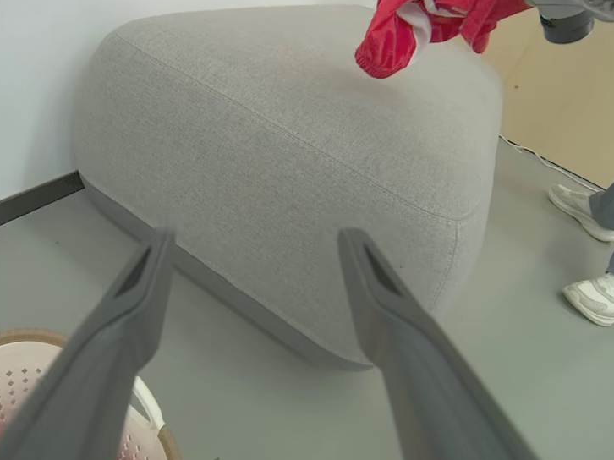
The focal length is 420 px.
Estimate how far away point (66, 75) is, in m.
0.590
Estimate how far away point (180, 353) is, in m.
0.567
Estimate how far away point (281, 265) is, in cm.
48.9
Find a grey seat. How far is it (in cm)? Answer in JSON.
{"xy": [298, 143], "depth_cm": 44.9}
